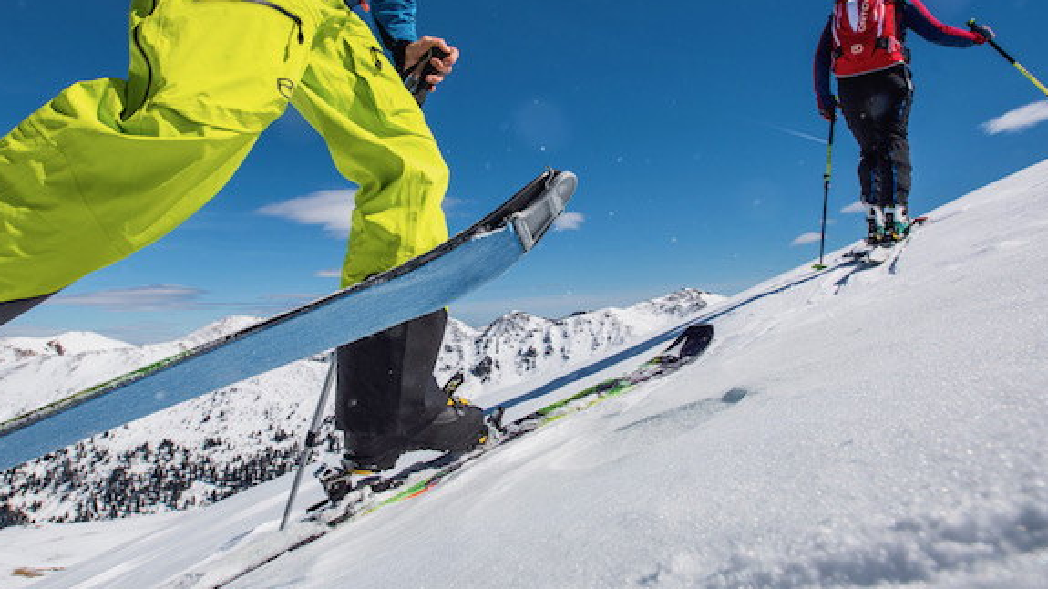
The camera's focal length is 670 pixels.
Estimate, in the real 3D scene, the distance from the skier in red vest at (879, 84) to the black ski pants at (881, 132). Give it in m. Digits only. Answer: 0.26
